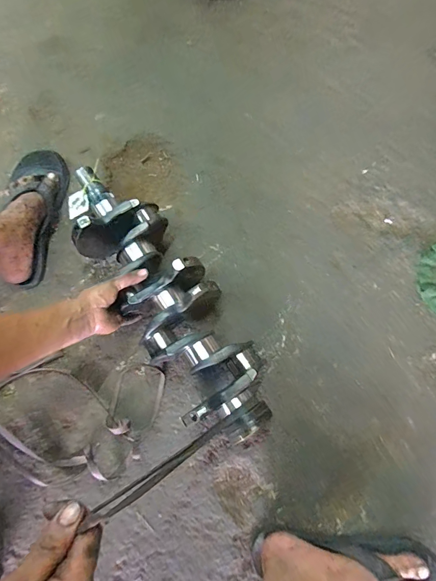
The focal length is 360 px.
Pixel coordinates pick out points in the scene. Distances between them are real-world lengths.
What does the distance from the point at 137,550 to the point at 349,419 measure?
1.350 feet

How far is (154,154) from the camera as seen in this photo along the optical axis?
2.582 ft

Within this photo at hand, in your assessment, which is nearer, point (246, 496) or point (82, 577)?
point (82, 577)

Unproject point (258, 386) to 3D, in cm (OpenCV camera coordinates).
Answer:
(7.2, 17.2, 64.8)

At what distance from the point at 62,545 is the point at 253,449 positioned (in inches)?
16.38

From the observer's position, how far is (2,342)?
368 millimetres

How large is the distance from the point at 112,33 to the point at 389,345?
0.916 metres

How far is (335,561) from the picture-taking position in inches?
20.91

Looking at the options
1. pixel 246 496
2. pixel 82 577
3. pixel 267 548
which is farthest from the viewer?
pixel 246 496

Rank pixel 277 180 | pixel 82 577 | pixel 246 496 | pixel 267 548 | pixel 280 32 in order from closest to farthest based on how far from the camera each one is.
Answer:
pixel 82 577, pixel 267 548, pixel 246 496, pixel 277 180, pixel 280 32

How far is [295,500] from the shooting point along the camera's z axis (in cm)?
60.5

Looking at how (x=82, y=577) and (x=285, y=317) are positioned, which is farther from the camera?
(x=285, y=317)

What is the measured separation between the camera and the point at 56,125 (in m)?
0.783

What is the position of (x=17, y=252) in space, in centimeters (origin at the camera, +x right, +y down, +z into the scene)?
(-35.4, -6.7, 63.9)

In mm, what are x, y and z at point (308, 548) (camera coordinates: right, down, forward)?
(133, 379, 533)

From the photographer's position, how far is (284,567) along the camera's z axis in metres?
0.518

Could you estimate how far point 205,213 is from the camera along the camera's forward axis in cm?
74.7

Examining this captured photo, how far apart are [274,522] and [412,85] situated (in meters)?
1.011

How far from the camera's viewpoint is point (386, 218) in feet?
2.446

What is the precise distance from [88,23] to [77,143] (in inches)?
12.56

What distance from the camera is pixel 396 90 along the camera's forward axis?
2.881 ft

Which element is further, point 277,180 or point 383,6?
point 383,6

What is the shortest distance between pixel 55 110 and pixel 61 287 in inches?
16.05
